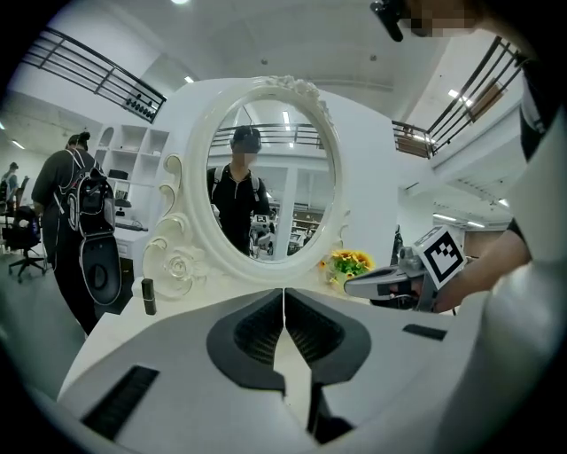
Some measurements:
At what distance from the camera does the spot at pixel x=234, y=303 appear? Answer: about 80 millimeters
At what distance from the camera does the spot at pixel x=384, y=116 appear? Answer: about 740 millimeters
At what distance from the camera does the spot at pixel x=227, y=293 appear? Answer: about 304 millimeters
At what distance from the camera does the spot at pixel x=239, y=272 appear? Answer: about 306 millimeters
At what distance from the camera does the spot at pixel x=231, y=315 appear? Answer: about 66 millimeters
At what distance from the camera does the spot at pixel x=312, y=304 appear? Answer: about 78 millimeters
